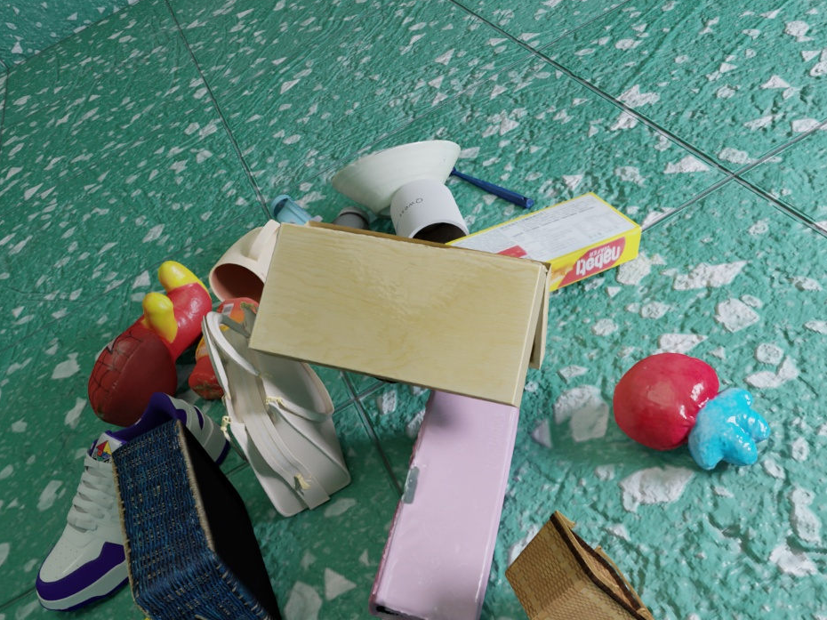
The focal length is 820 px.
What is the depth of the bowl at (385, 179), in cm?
107.5
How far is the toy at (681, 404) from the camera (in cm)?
70.3
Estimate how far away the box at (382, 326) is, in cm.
76.7
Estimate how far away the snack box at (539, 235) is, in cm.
88.0
